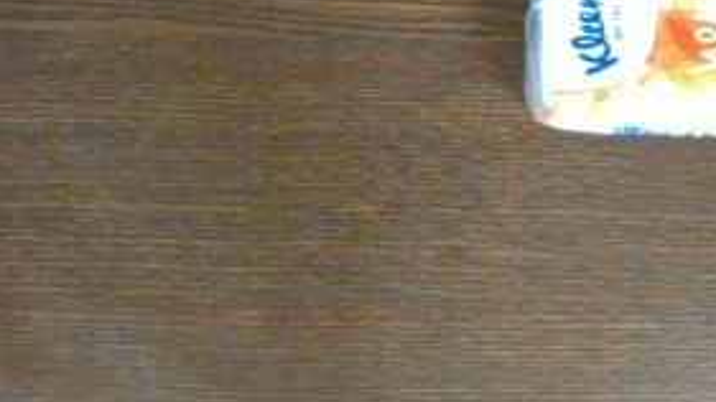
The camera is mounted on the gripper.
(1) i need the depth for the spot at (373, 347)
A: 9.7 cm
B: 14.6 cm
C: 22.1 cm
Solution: C
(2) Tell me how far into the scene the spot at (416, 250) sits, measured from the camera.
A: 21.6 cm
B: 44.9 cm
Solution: A
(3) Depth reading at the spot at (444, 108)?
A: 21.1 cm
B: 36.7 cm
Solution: A
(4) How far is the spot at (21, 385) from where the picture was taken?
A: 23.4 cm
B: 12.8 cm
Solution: A
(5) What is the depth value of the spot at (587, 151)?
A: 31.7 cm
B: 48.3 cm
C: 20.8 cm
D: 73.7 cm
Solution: C
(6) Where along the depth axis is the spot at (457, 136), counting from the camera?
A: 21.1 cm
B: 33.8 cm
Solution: A
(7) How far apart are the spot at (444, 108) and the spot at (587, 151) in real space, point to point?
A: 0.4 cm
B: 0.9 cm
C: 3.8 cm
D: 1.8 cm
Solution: C
